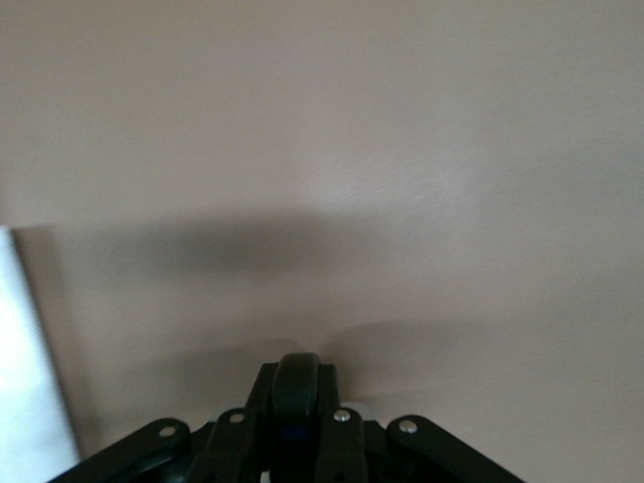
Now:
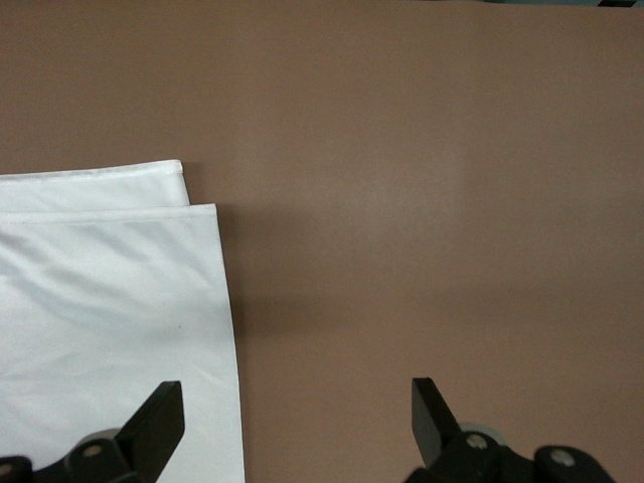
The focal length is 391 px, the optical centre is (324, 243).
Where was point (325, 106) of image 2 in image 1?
[173, 26]
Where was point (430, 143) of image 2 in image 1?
[381, 63]
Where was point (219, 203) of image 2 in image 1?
[12, 231]
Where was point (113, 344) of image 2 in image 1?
out of view
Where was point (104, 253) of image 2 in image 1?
out of view
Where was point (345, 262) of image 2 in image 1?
[251, 309]
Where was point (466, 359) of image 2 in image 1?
[513, 468]
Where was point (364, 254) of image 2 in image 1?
[285, 290]
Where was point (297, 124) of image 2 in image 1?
[127, 68]
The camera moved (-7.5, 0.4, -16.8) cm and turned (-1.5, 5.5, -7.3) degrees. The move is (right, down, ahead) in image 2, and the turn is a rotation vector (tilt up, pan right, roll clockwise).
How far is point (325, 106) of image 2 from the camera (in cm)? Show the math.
Match in image 1: (173, 26)
Lens distortion: small
With the camera's turn undone = (173, 26) rotated by (1.5, -5.5, 7.3) degrees = (157, -18)
Disparity in x = 157 - 325 = -168 px
Pixels from centre = 157 - 324 = -167 px
Depth = (focal length × move right - pixels from centre × move ahead) / disparity = (391 × (-7.5) - (-167) × (-16.8)) / (-168) = (-2932.5 - 2805.6) / (-168) = -5738.1 / (-168) = 34.2 cm
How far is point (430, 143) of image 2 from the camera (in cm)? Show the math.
Match in image 1: (381, 63)
Lens distortion: small
With the camera's turn undone = (381, 63) rotated by (1.5, -5.5, 7.3) degrees = (367, 59)
Disparity in y = 59 - 143 = -84 px
Pixels from centre = 59 - 243 = -184 px
Depth = (focal length × move down - pixels from centre × move ahead) / disparity = (391 × 0.4 - (-184) × (-16.8)) / (-84) = (156.4 - 3091.2) / (-84) = -2934.8 / (-84) = 34.9 cm
